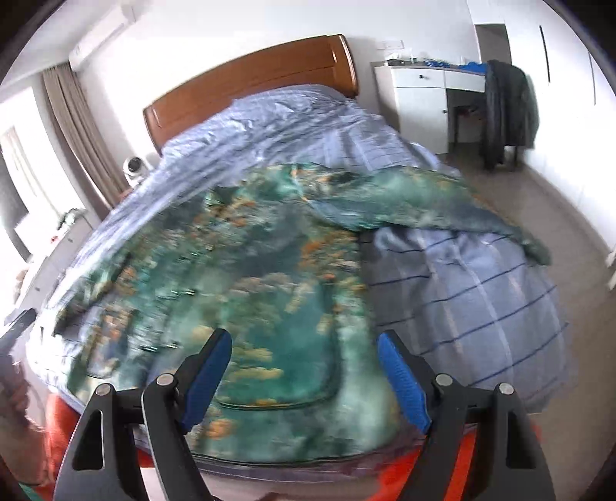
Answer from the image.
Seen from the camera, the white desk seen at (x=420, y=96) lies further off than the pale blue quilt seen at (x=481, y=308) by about 963 mm.
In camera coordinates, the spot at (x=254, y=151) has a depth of 875 mm.
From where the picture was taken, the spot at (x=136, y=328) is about 314 mm away.
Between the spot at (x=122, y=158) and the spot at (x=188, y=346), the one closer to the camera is the spot at (x=188, y=346).
